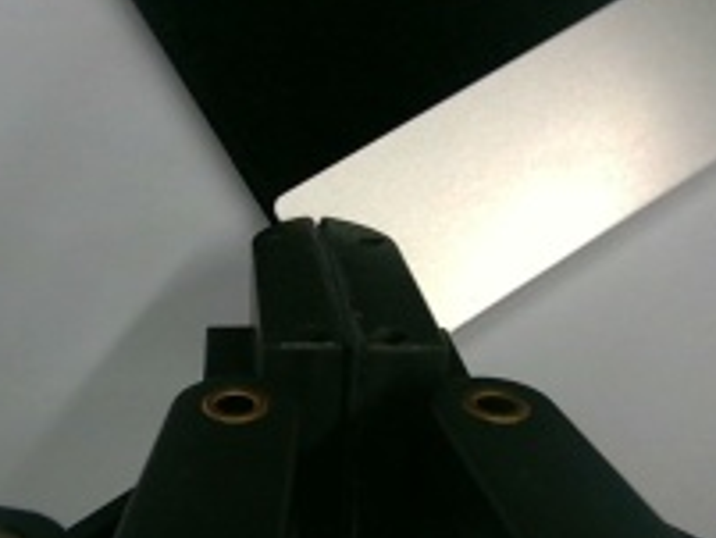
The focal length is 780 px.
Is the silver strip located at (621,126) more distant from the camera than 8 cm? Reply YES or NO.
YES
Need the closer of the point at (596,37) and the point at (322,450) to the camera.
the point at (322,450)
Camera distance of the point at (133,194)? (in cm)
10.8 cm
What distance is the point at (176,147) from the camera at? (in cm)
11.1 cm
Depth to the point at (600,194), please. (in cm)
12.4 cm
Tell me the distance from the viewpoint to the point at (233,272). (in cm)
10.9 cm
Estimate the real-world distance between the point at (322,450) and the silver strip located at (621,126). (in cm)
7.5 cm
